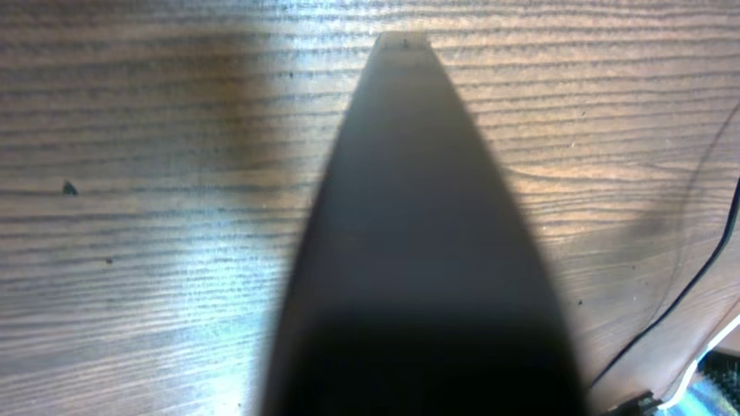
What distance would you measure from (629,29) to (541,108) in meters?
0.06

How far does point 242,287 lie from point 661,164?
287 mm

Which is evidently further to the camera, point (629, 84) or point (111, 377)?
point (629, 84)

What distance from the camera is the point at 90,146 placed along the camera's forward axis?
0.382ft

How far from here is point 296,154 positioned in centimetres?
14.6

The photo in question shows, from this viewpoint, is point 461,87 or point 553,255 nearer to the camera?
point 461,87

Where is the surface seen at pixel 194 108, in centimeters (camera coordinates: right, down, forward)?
(-5.8, -3.3, 12.4)

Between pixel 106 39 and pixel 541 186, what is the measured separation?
0.21 m

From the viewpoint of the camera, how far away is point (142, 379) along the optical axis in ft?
0.55

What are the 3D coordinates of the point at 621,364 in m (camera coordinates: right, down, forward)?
(0.295, 0.184, 0.439)

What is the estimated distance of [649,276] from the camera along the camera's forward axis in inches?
13.74

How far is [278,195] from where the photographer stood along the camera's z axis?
0.497 ft

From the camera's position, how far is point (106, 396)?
0.541ft

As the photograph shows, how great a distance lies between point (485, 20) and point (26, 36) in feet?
0.49

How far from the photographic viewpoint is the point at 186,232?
0.469 ft

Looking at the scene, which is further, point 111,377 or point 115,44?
point 111,377

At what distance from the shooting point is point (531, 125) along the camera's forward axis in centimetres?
19.0
